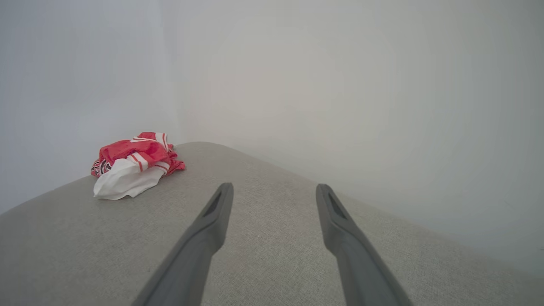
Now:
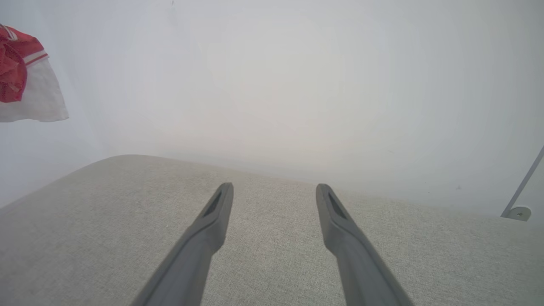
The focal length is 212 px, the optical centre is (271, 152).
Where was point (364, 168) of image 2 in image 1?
[467, 215]
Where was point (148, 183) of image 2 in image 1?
[234, 180]
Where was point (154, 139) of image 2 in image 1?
[232, 131]
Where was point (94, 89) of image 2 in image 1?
[188, 75]
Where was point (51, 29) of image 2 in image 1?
[160, 15]
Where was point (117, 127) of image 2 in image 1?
[201, 113]
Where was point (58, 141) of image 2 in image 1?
[148, 116]
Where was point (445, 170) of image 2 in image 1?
out of view
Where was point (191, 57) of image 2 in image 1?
[290, 58]
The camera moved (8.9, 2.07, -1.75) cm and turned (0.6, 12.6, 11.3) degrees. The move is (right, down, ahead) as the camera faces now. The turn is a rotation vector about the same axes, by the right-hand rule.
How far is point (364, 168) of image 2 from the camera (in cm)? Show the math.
Match in image 1: (467, 215)
Lens distortion: too large to triangulate
Depth by eye ≈ 49.4 cm
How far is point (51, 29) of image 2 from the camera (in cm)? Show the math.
Match in image 1: (160, 15)
Lens distortion: too large to triangulate
Depth by eye ≈ 66.3 cm
